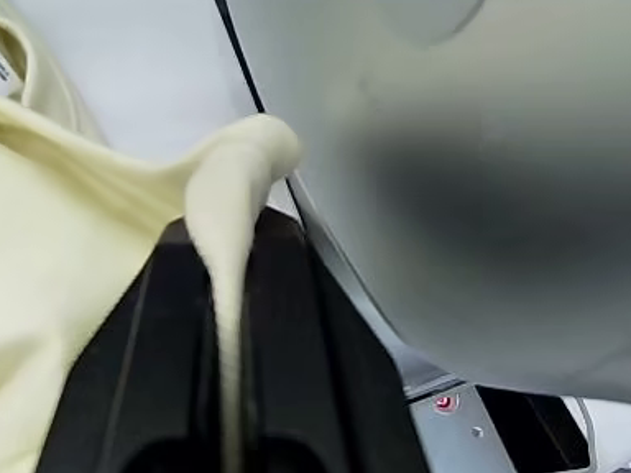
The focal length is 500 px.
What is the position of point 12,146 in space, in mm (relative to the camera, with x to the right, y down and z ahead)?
(-63, -19, 98)

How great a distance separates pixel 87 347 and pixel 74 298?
0.091 ft

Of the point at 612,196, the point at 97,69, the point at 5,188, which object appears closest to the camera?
the point at 612,196

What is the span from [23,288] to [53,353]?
0.014 meters

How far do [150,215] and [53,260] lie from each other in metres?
0.019

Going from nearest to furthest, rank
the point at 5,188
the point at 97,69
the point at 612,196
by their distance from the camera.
the point at 612,196, the point at 5,188, the point at 97,69

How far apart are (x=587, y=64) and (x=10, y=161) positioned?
9.9 centimetres

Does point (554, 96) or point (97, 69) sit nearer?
point (554, 96)

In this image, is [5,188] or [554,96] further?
[5,188]

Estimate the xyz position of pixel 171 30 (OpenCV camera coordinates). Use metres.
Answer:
(-0.055, -0.079, 0.181)

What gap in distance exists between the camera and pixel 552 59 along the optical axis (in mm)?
50

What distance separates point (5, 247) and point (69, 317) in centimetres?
1.9

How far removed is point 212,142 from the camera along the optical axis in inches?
3.40

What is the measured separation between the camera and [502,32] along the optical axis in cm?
5.3

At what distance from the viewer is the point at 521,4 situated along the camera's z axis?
0.050m

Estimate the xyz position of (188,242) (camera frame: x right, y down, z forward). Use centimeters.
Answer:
(-1.8, 0.1, 6.9)

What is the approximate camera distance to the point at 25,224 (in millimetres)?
88

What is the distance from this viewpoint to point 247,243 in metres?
0.070

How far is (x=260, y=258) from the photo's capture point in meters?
0.068

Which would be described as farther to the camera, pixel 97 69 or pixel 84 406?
pixel 97 69

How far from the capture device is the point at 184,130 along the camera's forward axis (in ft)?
0.521

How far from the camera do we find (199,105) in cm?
16.6
